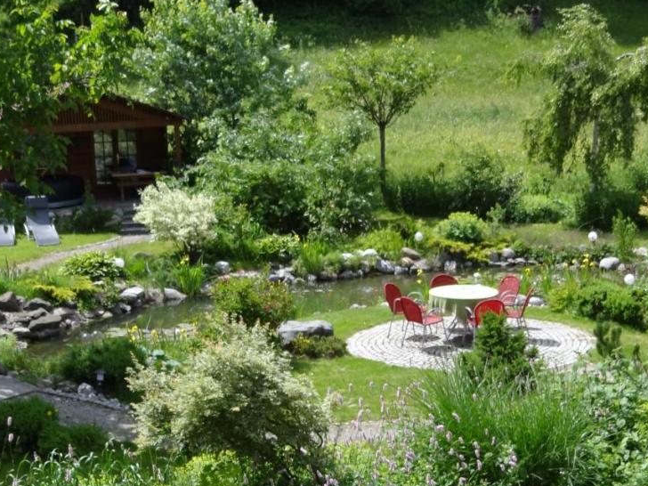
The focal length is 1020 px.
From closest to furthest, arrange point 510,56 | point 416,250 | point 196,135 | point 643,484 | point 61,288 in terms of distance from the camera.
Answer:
point 643,484
point 61,288
point 416,250
point 196,135
point 510,56

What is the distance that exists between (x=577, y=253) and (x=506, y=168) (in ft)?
17.2

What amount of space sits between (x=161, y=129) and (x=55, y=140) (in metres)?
14.6

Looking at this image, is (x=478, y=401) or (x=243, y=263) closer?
(x=478, y=401)

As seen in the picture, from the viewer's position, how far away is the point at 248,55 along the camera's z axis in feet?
83.0

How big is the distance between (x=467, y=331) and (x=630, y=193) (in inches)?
344

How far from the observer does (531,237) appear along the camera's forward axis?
20.7 m

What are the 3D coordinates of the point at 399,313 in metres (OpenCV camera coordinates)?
(1.11, 1.05, 15.09)

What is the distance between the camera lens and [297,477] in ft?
22.5

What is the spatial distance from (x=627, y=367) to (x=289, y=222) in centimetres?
1313

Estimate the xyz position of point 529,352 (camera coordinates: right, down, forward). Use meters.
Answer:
(2.08, 1.11, 10.37)

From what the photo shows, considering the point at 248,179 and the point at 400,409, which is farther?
the point at 248,179

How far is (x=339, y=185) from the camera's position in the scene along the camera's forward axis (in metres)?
20.8

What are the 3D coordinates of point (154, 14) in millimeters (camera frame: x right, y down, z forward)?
(-4384, -5896, 26601)

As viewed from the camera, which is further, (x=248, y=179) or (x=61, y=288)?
(x=248, y=179)

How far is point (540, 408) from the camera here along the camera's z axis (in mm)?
6983

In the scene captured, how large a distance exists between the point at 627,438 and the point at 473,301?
6.85 m

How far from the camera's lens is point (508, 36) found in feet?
133

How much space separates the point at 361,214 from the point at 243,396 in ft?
47.7

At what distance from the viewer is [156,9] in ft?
88.6

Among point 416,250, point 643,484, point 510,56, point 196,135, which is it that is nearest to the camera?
point 643,484

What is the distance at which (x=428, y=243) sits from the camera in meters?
20.0

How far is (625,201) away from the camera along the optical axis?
70.7 ft
